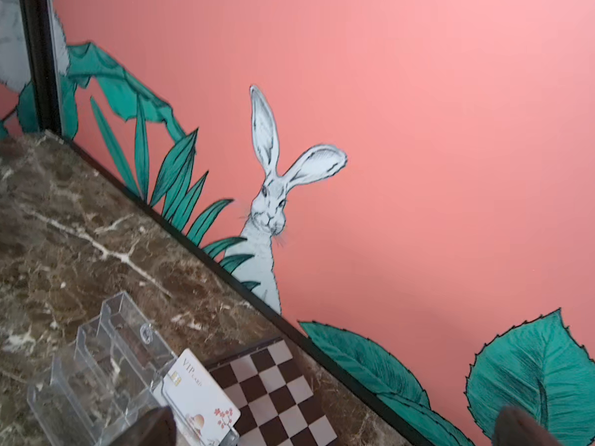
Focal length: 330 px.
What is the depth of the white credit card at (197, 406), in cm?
31.9
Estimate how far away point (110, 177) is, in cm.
66.4
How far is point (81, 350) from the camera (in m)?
0.363
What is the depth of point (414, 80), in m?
0.356
